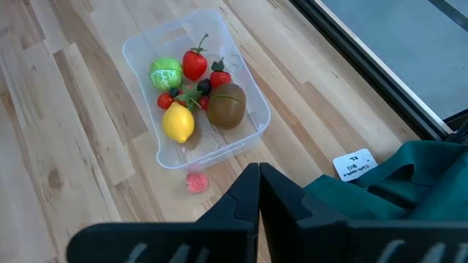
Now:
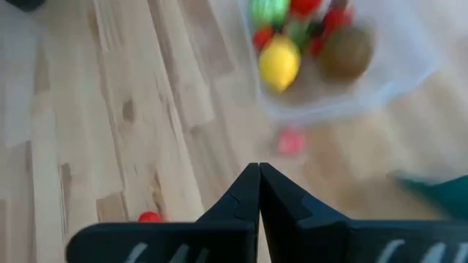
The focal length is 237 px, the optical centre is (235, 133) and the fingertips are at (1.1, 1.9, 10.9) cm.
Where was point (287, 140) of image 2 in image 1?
[195, 181]
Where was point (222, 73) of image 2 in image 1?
[137, 133]
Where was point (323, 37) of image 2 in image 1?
[209, 97]
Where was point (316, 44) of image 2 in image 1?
[205, 102]
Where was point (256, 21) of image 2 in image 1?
[157, 89]
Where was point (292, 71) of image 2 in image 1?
[188, 127]
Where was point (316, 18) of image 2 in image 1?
[202, 83]
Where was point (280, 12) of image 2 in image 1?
[174, 81]
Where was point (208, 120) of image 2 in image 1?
[130, 174]
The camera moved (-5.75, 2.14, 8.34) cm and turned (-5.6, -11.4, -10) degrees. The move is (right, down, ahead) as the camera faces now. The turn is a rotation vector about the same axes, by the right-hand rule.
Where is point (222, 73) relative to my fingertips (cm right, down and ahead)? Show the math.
In image 1: (137, 133)
Lens distortion: small
With the camera's turn undone = (137, 133) rotated by (5.6, 11.4, 10) degrees = (191, 98)
Disparity in x = 191 - 222 = -31 px
Pixels from centre = 191 - 235 = -44 px
Depth = (focal length * move right - pixels from centre * move ahead) / disparity = (237 * (-5.75) - (-44) * 8.34) / (-31) = (-1362.75 - (-366.96)) / (-31) = -995.79 / (-31) = 32.1 cm
Right of the camera = (x - centre x) * depth / focal length = (222 - 235) * 32.1 / 237 = -1.8 cm
Down from the camera = (y - centre y) * depth / focal length = (73 - 133) * 32.1 / 237 = -8.1 cm
Offset = (right, down, depth) - fingertips = (-1.8, -8.1, 32.1) - (1.1, 1.9, 10.9) = (-2.9, -10.0, 21.2) cm
Would the fingertips close on that exact spot? no
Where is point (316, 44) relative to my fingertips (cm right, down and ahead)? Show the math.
In image 1: (205, 102)
Lens distortion: small
With the camera's turn undone = (205, 102) rotated by (5.6, 11.4, 10) degrees = (260, 78)
Disparity in x = 260 - 316 = -56 px
Pixels from centre = 260 - 235 = 25 px
Depth = (focal length * move right - pixels from centre * move ahead) / disparity = (237 * (-5.75) - 25 * 8.34) / (-56) = (-1362.75 - 208.5) / (-56) = -1571.25 / (-56) = 28.1 cm
Right of the camera ≈ 9.8 cm
Down from the camera ≈ -10.6 cm
Offset = (right, down, depth) - fingertips = (9.8, -10.6, 28.1) - (1.1, 1.9, 10.9) = (8.7, -12.5, 17.2) cm
Would the fingertips close on that exact spot? no
